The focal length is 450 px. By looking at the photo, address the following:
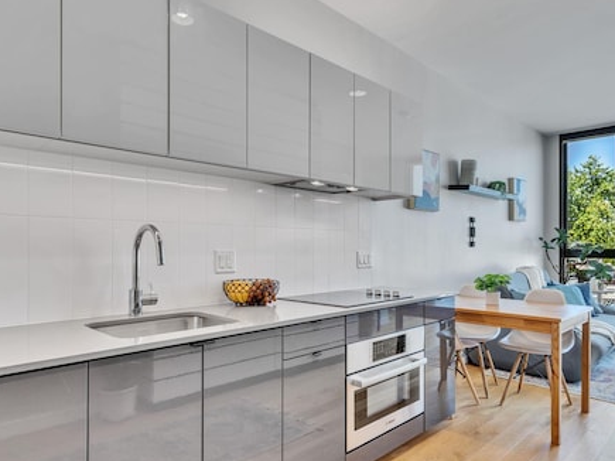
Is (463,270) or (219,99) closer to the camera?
(219,99)

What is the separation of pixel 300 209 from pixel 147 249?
3.17 ft

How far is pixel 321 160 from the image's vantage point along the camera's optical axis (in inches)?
91.3

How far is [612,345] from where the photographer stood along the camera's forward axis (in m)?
4.14

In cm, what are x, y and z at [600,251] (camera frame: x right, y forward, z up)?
(371, 558, -26)

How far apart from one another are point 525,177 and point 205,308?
475cm

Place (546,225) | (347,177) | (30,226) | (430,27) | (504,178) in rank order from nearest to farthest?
(30,226) → (347,177) → (430,27) → (504,178) → (546,225)

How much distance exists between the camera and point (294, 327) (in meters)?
1.81

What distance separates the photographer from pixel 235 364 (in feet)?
5.22

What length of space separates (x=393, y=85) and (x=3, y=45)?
2654 mm

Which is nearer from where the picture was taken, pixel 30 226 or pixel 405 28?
pixel 30 226

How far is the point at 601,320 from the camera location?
4.49 meters

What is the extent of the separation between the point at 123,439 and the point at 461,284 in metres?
3.53

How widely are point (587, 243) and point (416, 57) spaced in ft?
12.5

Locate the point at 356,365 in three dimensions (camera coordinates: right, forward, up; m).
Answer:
(0.23, 2.09, -0.64)

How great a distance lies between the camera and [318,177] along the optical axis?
7.57ft

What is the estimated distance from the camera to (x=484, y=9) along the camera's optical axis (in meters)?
2.86

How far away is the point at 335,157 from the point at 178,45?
3.14 ft

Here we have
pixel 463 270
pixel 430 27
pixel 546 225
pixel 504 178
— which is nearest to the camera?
pixel 430 27

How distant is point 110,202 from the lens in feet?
6.16

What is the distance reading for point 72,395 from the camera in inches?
48.0

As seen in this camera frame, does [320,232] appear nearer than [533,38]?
Yes

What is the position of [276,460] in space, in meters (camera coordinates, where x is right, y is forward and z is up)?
(-0.12, 1.72, -0.89)
